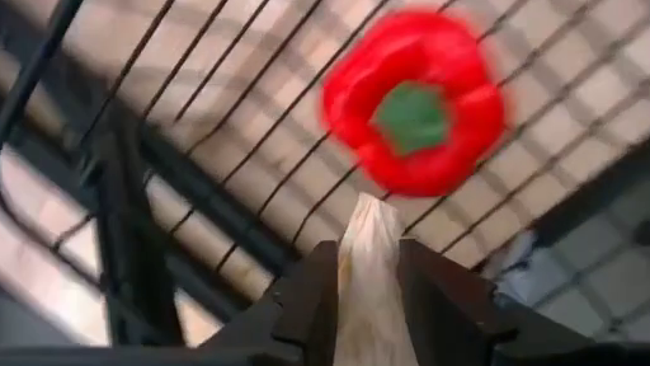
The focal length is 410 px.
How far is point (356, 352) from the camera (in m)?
0.10
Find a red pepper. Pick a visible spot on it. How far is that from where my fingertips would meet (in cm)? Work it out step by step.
Where the fingertips would meet: pixel (365, 262), depth ≈ 11.0 cm
Red pepper: pixel (418, 47), depth ≈ 16.0 cm
Ahead = object depth − fingertip depth = 16.0 − 11.0 = 5.0 cm
Right of the fingertips ≈ 2.5 cm
Down from the fingertips ≈ -7.5 cm
Distance = √(ahead² + right² + down²) = √(5.0² + 2.5² + (-7.5)²) = 9.4 cm
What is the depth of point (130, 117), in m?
0.25
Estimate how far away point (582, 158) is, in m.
0.23
